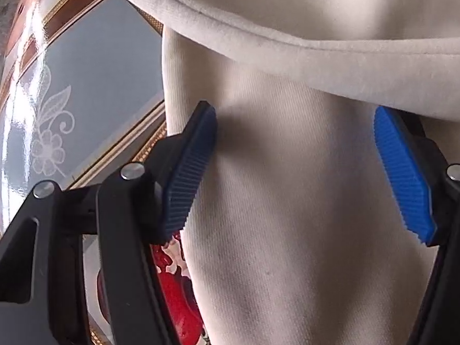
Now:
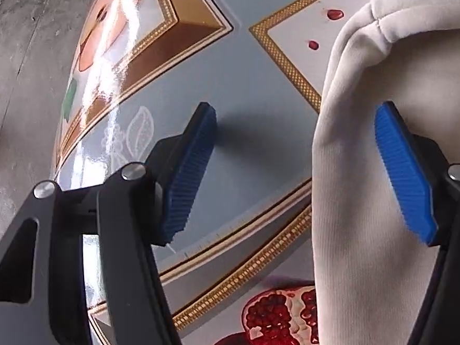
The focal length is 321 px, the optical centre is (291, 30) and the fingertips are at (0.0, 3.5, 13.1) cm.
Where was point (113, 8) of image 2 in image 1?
[28, 2]
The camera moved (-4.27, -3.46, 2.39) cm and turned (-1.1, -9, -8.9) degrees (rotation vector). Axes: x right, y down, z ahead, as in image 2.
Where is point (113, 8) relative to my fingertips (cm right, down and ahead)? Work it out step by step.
In image 1: (28, 2)
Lens distortion: too large to triangulate
Depth by eye ≈ 15.8 cm
Right of the camera ≈ -9.8 cm
Down from the camera ≈ -1.2 cm
From the fingertips = (right, down, depth) - fingertips = (-9.8, -1.2, 15.8) - (0.0, 3.5, 13.1) = (-9.8, -4.7, 2.7) cm
If I closed now, would that point be between the fingertips? no
